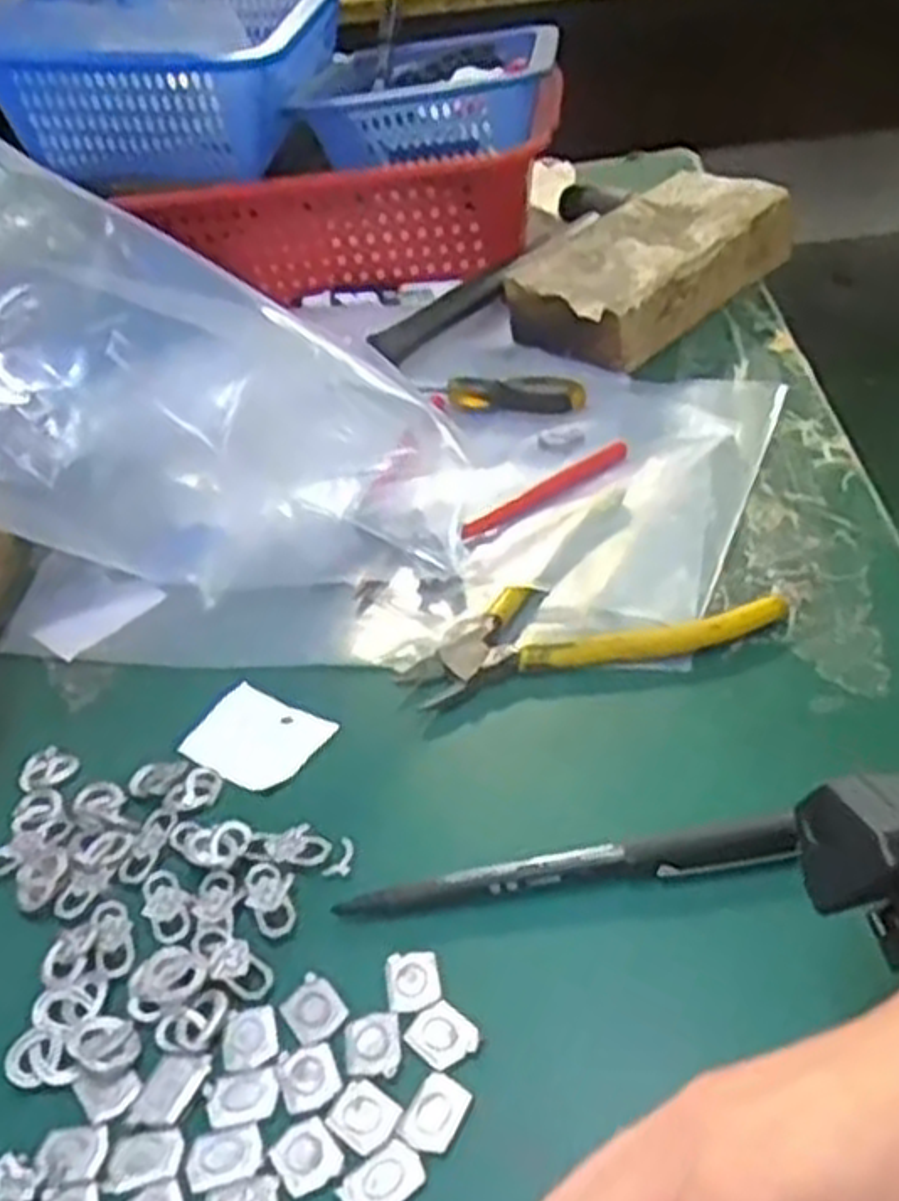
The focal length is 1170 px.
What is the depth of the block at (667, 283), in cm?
71.2
